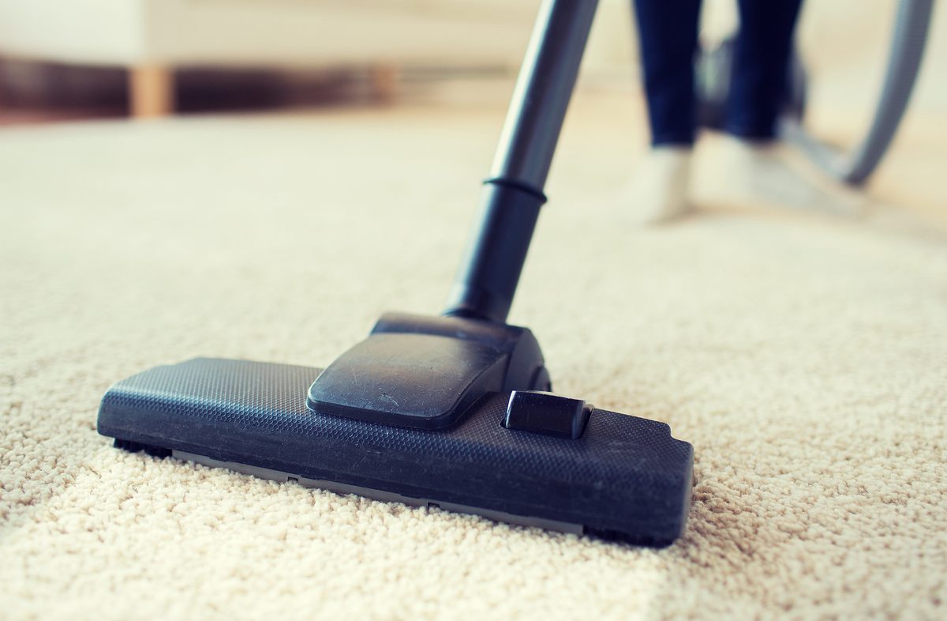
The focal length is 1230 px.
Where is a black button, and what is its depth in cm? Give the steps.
Location: (546, 413)
Opposite edges: (507, 408), (588, 418)
Apparent size = √((588 - 507)² + (418 - 408)²) = 82 px
Actual size ≈ 3.6 cm
Depth = focal length · actual size / apparent size = 1230 · 3.6 / 82 = 54.0 cm
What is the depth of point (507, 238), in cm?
67.7
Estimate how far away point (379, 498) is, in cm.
56.2
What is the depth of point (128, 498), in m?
0.56
